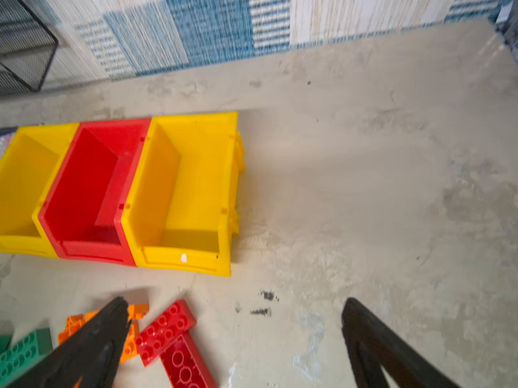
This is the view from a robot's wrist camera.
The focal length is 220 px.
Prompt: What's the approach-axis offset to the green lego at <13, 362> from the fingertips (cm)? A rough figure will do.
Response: Estimated 9 centimeters.

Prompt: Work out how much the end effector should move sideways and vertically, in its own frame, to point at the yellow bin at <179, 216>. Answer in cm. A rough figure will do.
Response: Move 8 centimeters left and 8 centimeters down.

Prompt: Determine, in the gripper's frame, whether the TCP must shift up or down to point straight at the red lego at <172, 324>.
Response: Move the gripper down.

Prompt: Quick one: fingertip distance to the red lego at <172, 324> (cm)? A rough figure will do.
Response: The gap is 19 centimeters.

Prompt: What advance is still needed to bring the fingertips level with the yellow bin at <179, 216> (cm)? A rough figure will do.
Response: About 20 centimeters along the axis.

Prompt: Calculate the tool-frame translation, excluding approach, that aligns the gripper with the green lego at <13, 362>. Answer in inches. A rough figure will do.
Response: Go 11 inches left and 8 inches down.

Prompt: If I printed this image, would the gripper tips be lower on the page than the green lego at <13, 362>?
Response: No.

